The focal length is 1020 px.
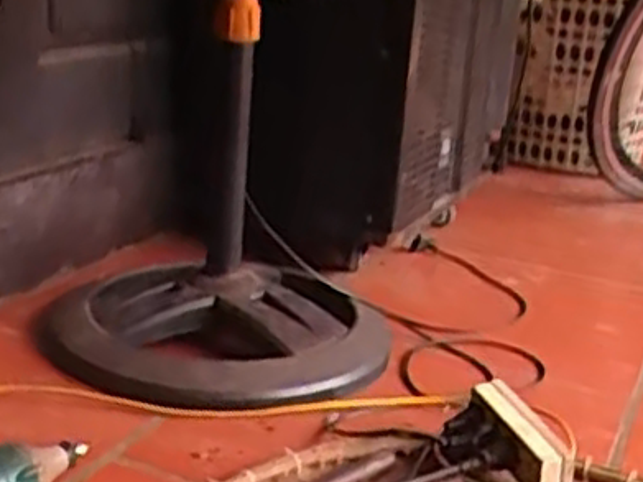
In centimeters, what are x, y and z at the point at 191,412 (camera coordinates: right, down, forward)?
(-13.0, 17.1, 100.9)

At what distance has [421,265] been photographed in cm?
156.2

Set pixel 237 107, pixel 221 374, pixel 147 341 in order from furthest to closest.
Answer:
pixel 237 107 > pixel 147 341 > pixel 221 374

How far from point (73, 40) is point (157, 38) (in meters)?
0.166

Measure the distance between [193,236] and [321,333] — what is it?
37.4 cm

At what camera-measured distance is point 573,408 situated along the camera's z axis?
1.134m

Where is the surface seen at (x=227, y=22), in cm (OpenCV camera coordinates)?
(-10.3, -24.0, 111.5)

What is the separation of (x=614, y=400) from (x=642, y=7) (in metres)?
0.677

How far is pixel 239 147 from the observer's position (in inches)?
49.87

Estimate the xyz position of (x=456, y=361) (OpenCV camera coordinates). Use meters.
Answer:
(0.158, 0.142, 1.222)

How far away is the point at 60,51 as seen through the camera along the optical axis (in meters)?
1.337

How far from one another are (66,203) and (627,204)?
1.084 m

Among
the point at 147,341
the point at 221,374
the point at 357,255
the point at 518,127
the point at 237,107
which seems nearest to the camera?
the point at 221,374

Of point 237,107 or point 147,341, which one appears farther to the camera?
point 237,107

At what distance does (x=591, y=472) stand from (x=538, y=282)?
0.559 meters

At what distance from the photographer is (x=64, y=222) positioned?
4.374 feet

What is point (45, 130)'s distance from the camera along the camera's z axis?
4.349 feet

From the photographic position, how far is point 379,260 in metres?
1.523

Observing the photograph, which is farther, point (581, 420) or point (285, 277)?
point (285, 277)

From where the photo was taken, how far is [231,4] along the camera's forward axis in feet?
3.578

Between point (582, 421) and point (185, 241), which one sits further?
point (185, 241)

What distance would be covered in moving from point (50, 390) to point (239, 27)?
0.443 m

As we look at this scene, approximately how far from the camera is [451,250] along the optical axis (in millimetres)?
1653
